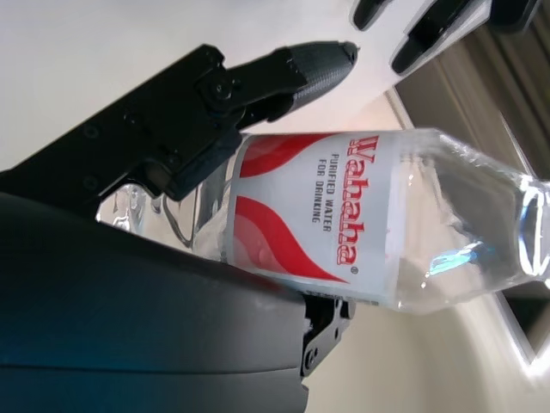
Is the spot at (260, 46) nearer the camera than the spot at (109, 91), or is it the reverse? Answer: Looking at the spot at (260, 46) and the spot at (109, 91), what sits nearer the lens is the spot at (109, 91).
Is the spot at (437, 17) nearer the camera than the spot at (342, 217), or is it the reverse? Answer: Looking at the spot at (437, 17) and the spot at (342, 217), what sits nearer the lens is the spot at (342, 217).
is the camera less than 4 centimeters away from the spot at (340, 214)
(Y/N) Answer: N
In the actual world, the spot at (342, 217) is how far from the spot at (260, 46)? Answer: The 3D distance between the spot at (342, 217) and the spot at (260, 46) comes to 33 centimeters.
In three-dimensional space, how far apart are the spot at (437, 17) and the spot at (340, 214)? Answer: The real-world distance between the spot at (437, 17) and the spot at (340, 214) is approximately 25 centimeters.
